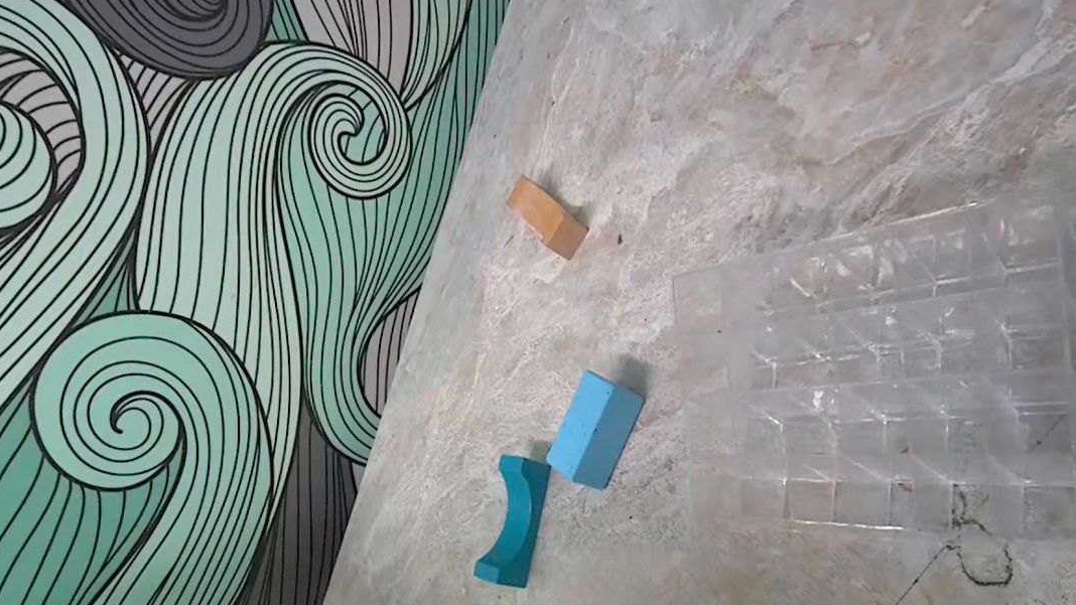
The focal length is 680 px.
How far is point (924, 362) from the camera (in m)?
0.275
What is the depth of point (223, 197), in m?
0.541
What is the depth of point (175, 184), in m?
0.519
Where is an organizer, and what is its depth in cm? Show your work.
Location: (890, 351)
Opposite edges: (883, 226), (889, 529)
Apparent size = √((889 - 883)² + (529 - 226)²) = 303 px
Real size ≈ 12.2 cm
Depth = focal length · real size / apparent size = 680 · 12.2 / 303 = 27.4 cm
